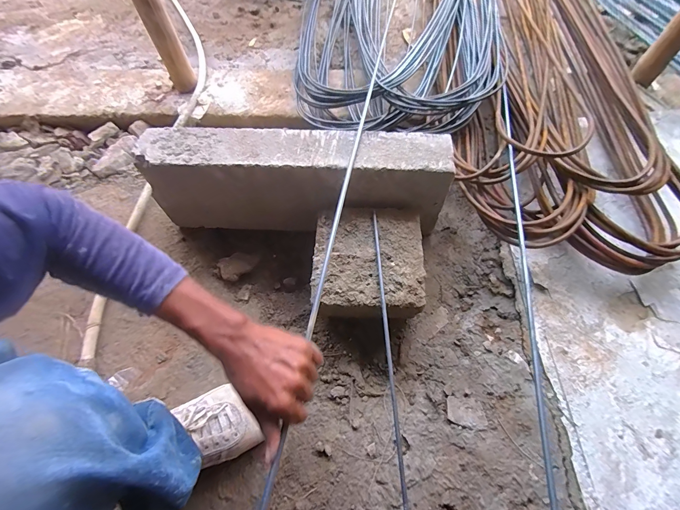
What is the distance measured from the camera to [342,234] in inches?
23.39

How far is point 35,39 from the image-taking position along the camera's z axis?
1.189 meters

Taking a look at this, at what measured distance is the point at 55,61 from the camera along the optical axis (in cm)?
111.1

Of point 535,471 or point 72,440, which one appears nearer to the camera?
point 72,440

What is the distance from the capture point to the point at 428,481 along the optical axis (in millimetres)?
505

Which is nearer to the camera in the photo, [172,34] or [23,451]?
[23,451]

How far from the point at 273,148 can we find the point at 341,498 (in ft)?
1.989

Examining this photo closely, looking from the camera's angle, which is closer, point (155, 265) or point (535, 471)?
point (155, 265)

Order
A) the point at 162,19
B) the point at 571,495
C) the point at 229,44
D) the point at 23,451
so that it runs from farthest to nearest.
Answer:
the point at 229,44 → the point at 162,19 → the point at 571,495 → the point at 23,451

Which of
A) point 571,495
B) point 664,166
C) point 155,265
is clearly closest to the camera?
point 155,265

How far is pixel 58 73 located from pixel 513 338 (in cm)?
155.2

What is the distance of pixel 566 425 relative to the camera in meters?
0.504

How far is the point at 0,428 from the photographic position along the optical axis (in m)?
0.137

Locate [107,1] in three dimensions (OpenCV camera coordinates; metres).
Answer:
(-0.995, -1.086, 1.340)

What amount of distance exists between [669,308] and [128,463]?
85.2cm

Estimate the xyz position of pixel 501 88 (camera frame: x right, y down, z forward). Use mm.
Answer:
(363, -373, 704)

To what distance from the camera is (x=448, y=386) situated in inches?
22.24

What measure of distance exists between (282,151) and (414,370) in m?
0.479

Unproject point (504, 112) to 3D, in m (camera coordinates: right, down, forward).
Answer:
(0.357, -0.310, 0.681)

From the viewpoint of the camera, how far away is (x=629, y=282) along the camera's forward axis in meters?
0.618

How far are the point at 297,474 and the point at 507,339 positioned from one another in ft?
1.441

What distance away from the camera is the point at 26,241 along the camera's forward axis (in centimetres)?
27.0

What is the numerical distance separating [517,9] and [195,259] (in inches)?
54.87
